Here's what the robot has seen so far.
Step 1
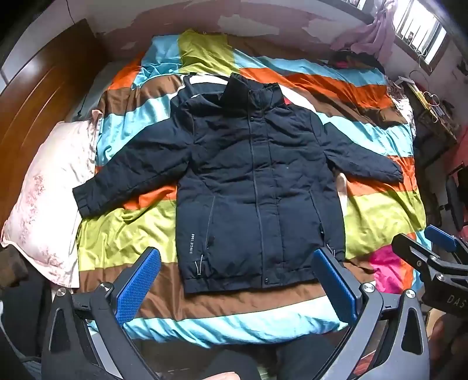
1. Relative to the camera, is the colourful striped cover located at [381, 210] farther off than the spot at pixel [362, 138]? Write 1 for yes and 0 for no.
0
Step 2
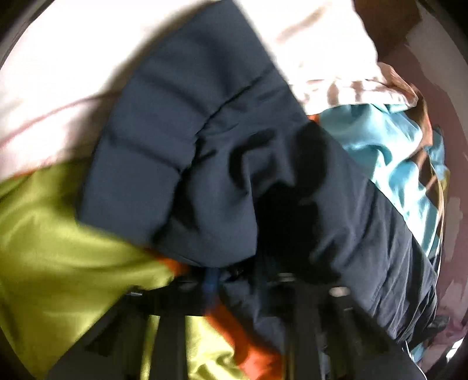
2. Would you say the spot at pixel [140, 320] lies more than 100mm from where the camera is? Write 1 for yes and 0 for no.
0
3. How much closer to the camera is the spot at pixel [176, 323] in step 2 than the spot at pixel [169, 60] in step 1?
612mm
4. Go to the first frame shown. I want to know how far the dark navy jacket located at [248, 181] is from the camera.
559mm
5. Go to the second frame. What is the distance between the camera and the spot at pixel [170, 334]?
46mm
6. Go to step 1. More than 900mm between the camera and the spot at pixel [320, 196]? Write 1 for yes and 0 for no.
0
